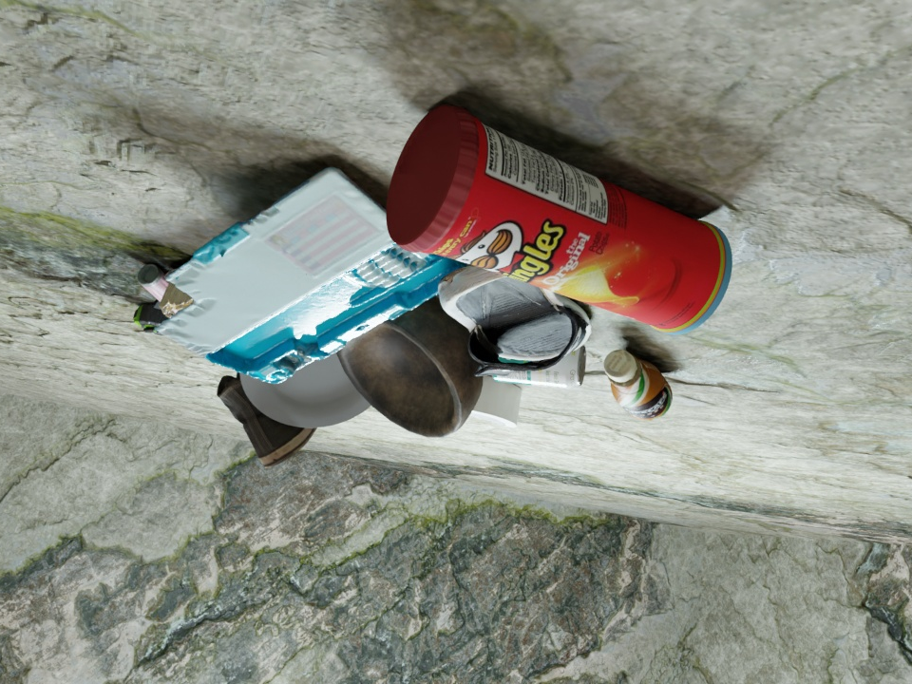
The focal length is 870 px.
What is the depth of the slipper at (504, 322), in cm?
79.0
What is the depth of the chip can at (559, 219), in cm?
54.9
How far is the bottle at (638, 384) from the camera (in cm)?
98.0
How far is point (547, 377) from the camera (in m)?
0.941
